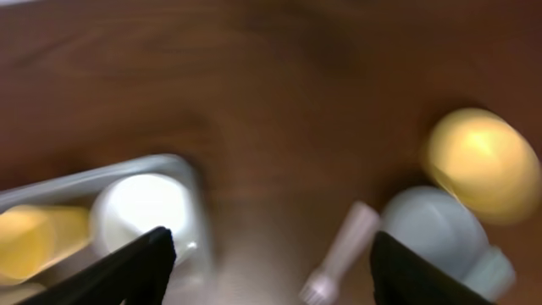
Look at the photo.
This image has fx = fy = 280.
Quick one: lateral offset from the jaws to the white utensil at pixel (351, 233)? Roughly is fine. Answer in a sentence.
The left/right displacement of the white utensil at pixel (351, 233) relative to the tool tip is 11 cm to the right.
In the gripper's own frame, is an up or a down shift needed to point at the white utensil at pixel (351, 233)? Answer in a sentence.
To aim directly at the white utensil at pixel (351, 233), the end effector must shift, in its own frame, down.
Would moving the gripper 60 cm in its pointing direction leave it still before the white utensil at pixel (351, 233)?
no
